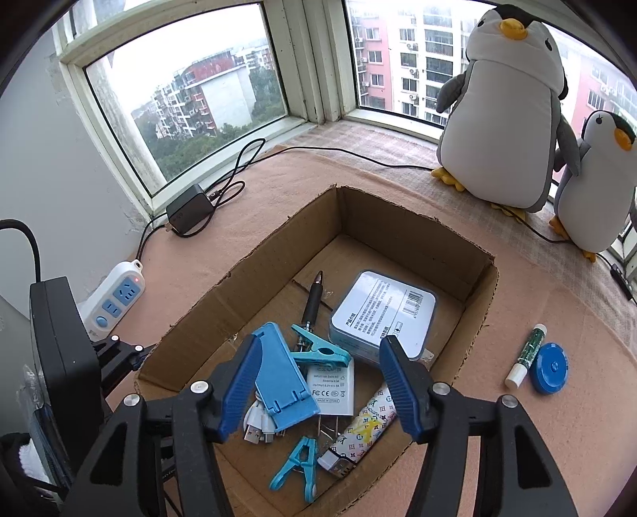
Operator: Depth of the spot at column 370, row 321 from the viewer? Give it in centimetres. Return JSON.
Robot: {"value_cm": 16.5}
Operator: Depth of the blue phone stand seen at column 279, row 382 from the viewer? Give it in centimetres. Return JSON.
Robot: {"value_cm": 16.1}
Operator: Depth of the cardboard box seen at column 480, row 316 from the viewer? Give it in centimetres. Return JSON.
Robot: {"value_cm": 13.9}
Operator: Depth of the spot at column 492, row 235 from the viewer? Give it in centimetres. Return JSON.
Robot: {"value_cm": 24.5}
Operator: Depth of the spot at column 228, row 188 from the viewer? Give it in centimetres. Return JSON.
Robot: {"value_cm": 37.6}
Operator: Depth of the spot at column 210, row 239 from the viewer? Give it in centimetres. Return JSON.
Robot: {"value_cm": 31.1}
